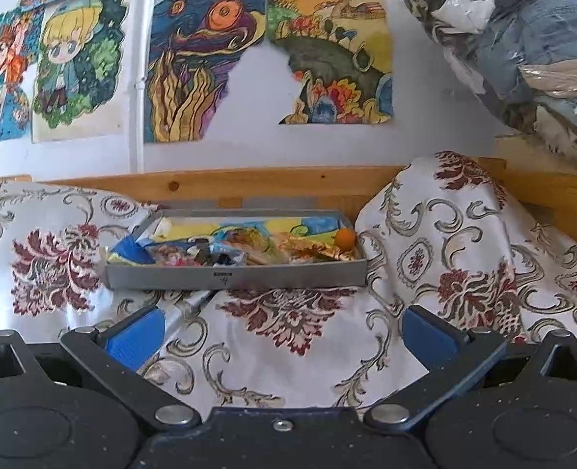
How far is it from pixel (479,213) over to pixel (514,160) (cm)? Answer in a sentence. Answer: In the real scene, pixel (479,213) and pixel (514,160) are separated by 32.2 cm, point to point.
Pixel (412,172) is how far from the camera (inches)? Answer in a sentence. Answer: The distance from the camera to pixel (412,172) is 22.6 in.
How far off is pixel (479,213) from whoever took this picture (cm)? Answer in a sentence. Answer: The estimated depth of pixel (479,213) from the camera is 40.6 cm.
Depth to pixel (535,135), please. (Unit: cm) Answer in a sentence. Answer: Pixel (535,135) appears at a camera distance of 47.8 cm.
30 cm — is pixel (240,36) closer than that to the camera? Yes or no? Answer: No
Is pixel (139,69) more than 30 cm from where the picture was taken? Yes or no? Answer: Yes
